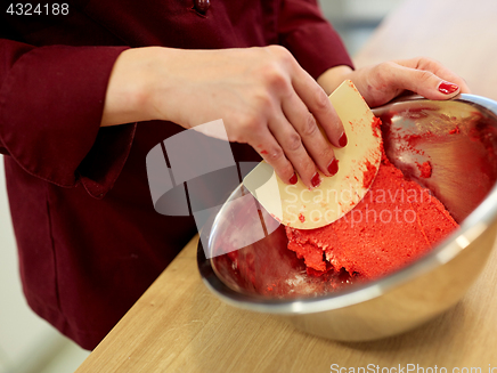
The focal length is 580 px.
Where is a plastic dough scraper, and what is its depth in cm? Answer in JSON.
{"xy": [330, 187], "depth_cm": 46.1}
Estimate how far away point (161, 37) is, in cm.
46.9
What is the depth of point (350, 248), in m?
0.457
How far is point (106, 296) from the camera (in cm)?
55.3
